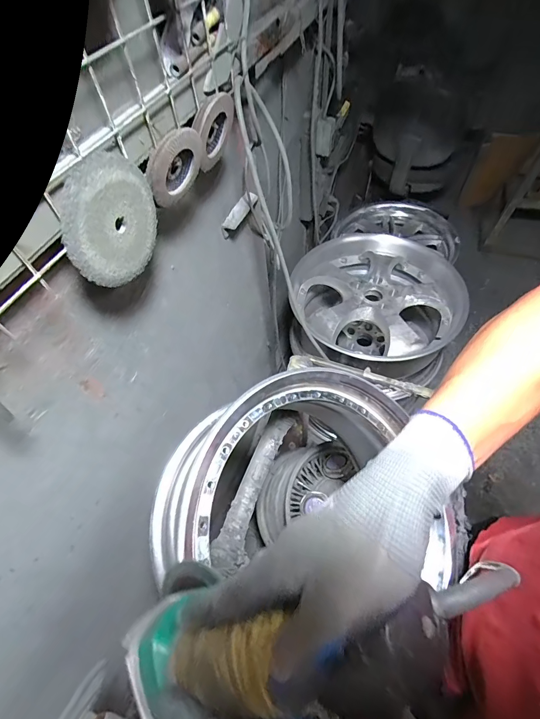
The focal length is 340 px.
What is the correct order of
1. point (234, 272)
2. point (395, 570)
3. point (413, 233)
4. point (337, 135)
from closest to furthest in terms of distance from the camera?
point (395, 570) < point (234, 272) < point (337, 135) < point (413, 233)

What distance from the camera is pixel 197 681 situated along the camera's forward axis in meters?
0.22

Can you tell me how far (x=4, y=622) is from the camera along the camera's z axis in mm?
459

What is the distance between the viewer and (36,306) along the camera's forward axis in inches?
14.92

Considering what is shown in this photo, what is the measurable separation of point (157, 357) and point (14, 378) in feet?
0.86

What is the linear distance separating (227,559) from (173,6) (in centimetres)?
73.8

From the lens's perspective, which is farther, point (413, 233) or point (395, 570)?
point (413, 233)

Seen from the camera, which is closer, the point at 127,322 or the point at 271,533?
the point at 127,322

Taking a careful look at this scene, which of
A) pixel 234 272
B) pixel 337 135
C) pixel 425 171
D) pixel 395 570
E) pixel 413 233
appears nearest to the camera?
pixel 395 570

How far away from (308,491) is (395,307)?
0.58 metres

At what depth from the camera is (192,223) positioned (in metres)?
0.61

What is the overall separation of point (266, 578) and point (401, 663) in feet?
0.25

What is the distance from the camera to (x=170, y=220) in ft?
1.82

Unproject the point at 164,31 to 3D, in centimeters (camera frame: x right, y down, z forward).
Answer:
(-12.1, -37.7, 39.3)

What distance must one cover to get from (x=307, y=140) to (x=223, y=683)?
1.23 meters

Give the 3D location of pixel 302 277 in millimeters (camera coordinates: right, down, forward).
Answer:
(102, -255, 1061)

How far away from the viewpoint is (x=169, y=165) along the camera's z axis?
40.8 cm

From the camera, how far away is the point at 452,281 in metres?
0.97

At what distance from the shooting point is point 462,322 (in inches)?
35.63

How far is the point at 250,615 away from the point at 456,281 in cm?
100.3

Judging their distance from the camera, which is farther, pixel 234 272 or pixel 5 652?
pixel 234 272

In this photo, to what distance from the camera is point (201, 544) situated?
40.4cm

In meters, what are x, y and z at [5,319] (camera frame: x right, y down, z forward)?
(-0.266, -0.041, 0.345)
